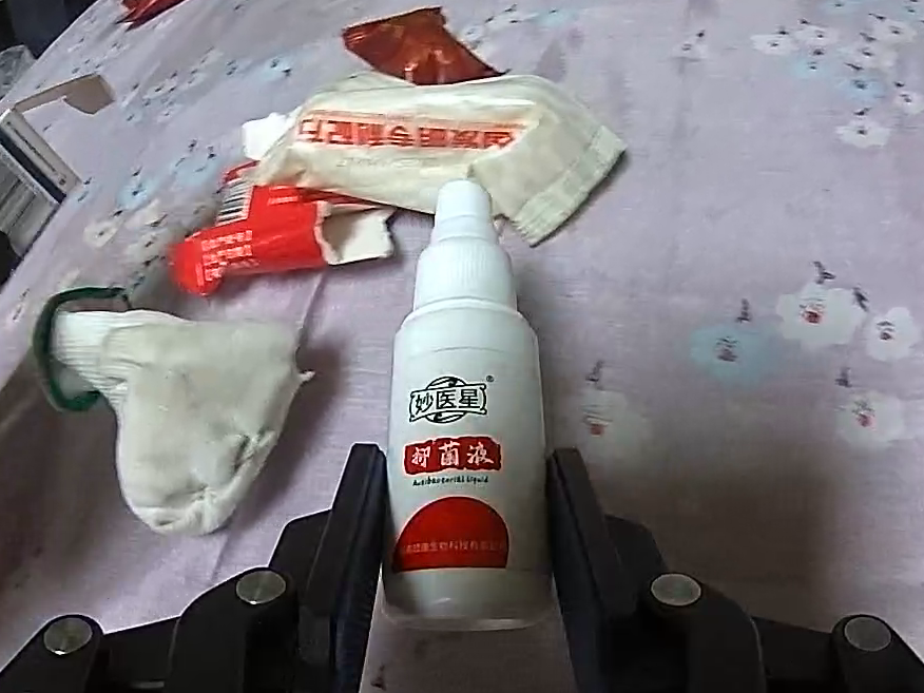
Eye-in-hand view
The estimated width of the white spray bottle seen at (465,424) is 0.029 m.
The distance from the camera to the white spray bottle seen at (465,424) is 0.111 m.
